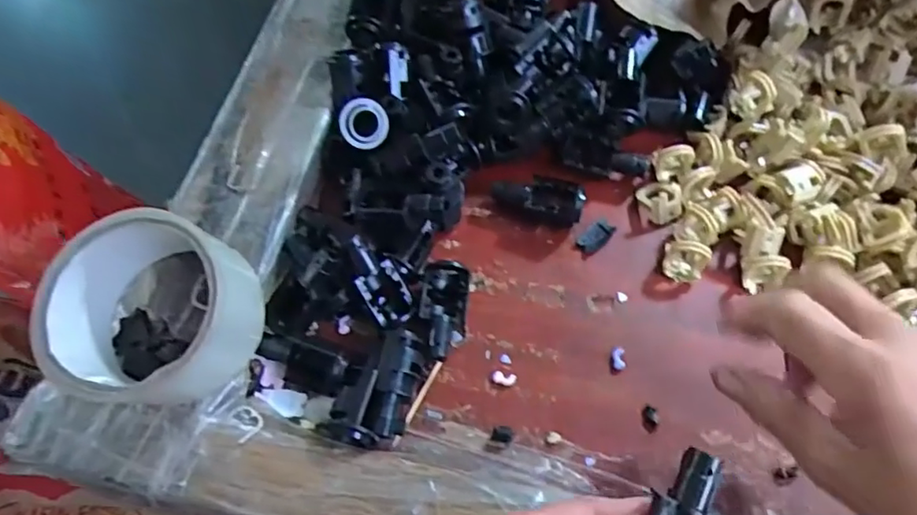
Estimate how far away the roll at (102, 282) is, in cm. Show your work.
Edge pixels: (31, 311), (265, 311)
Actual size ≈ 11.5 cm
Size in the image = 265 − 31 = 234 px
Focal length ≈ 590 px
Distance = focal length × actual size / size in the image = 590 × 11.5 / 234 = 29.0 cm
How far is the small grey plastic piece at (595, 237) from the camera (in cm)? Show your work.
Edge pixels: (580, 250), (609, 223)
Actual size ≈ 2.3 cm
Size in the image = √((609 − 580)² + (250 − 223)²) = 40 px
Distance = focal length × actual size / size in the image = 590 × 2.3 / 40 = 33.9 cm
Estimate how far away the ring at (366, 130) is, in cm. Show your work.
Edge pixels: (363, 97), (363, 150)
Actual size ≈ 2.9 cm
Size in the image = 150 − 97 = 53 px
Distance = focal length × actual size / size in the image = 590 × 2.9 / 53 = 32.3 cm
